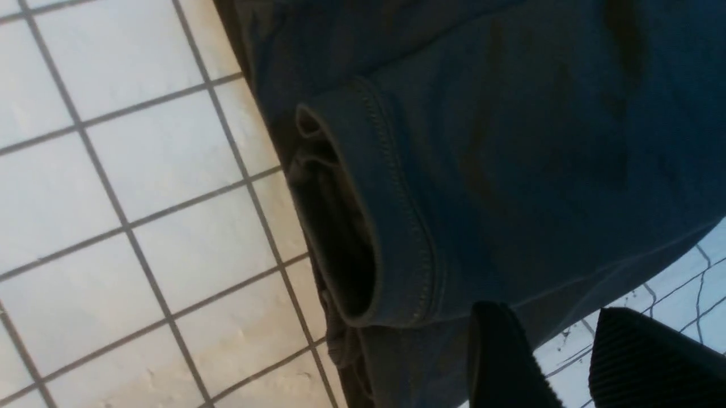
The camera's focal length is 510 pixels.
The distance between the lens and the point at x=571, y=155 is 205 millimetres.
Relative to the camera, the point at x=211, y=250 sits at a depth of 205 millimetres.
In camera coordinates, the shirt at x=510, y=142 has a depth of 196 millimetres.
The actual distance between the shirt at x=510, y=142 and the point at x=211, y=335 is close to 141 millimetres.
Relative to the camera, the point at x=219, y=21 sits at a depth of 196 millimetres.
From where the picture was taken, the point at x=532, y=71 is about 205 millimetres away.
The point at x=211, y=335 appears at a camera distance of 209 millimetres.
